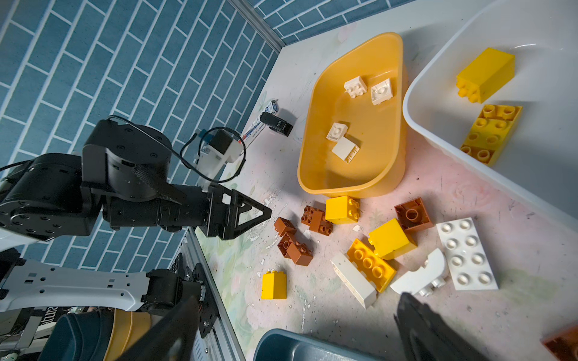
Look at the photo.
Lining up the fingers on the yellow tub seen at <382, 50> means moving them 0.15 metres right and 0.13 metres up.
The left/right gap between the gripper fingers and the small yellow brick seen at <274, 291> measures 0.03 metres left.
Moving straight along its axis, the tool tip reaches the level of the yellow tub seen at <382, 50> after 0.33 metres.
Projected onto the approach axis, the distance from the fingertips to the small yellow brick seen at <274, 291> comes to 0.18 metres.
